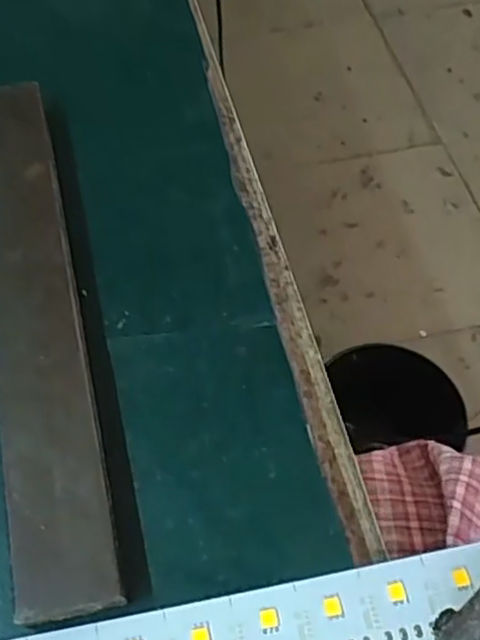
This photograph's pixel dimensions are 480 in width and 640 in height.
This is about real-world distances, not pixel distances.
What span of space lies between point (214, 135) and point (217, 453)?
138mm

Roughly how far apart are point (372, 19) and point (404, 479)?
4.934ft

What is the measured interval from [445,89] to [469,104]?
0.225 feet

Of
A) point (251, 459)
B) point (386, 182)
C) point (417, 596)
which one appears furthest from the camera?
point (386, 182)

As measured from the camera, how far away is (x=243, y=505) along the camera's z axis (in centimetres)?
21.1

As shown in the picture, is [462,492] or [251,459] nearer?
[251,459]

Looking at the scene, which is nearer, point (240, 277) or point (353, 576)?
point (353, 576)

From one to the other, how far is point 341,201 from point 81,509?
1183 mm

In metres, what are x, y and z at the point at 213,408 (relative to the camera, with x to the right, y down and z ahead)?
(-0.009, 0.030, 0.228)

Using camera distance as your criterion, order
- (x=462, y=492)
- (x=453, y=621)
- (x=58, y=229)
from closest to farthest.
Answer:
(x=453, y=621) → (x=58, y=229) → (x=462, y=492)

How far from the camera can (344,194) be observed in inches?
52.36

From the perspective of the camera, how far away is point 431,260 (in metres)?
1.276

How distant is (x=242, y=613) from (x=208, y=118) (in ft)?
0.644

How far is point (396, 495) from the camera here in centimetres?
36.8

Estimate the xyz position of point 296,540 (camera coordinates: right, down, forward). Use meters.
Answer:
(0.017, 0.067, 0.206)

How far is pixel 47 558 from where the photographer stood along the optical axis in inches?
7.28

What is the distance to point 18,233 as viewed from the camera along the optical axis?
0.793 ft

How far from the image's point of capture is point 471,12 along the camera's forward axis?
163.5cm

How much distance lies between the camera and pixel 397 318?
3.929 ft

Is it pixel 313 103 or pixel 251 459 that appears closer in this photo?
pixel 251 459

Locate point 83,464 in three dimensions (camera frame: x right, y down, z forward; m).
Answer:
(-0.047, 0.043, 0.201)

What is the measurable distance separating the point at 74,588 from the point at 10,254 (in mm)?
116

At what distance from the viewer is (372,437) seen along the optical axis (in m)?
0.978
